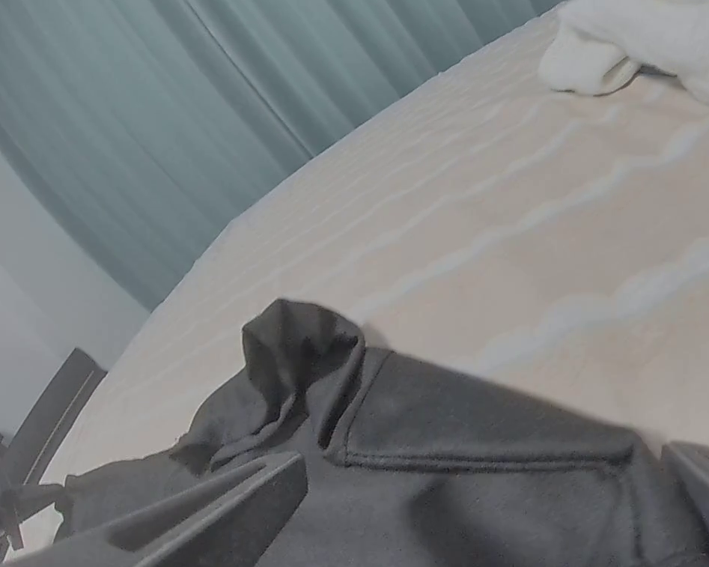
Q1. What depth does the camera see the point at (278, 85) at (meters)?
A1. In camera coordinates, the point at (278, 85) has a depth of 1.420 m.

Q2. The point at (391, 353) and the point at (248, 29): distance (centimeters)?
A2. The distance from the point at (391, 353) to the point at (248, 29) is 154.6 cm.

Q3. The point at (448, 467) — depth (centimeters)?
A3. From the viewpoint of this photo, the point at (448, 467) is 10.6 cm away.

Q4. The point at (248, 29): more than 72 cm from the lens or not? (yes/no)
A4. Yes

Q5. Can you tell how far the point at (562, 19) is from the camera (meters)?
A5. Measured from the camera, the point at (562, 19) is 0.241 m away.

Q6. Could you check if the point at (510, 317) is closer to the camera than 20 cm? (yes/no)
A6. Yes

